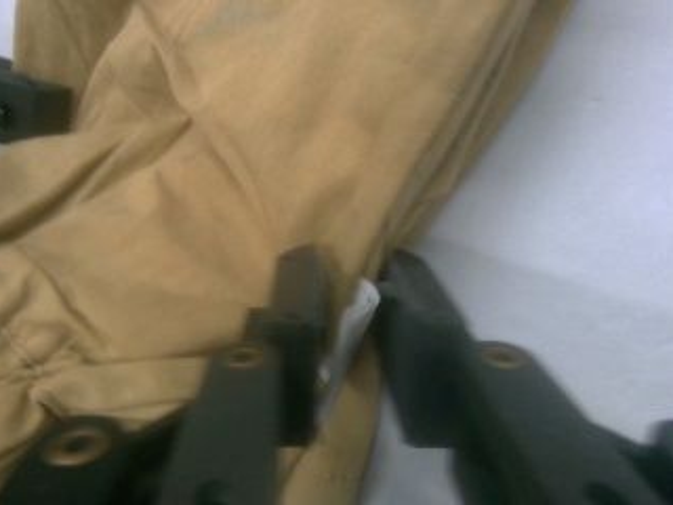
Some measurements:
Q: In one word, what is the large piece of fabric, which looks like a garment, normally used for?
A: Wearing
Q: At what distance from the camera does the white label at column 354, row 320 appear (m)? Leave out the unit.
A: 0.085
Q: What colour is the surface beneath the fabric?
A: White or pale grey
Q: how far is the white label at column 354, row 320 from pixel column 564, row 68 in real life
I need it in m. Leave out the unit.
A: 0.089
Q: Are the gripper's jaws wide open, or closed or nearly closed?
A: Closed or nearly closed
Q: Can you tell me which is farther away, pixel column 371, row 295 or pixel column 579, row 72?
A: pixel column 579, row 72
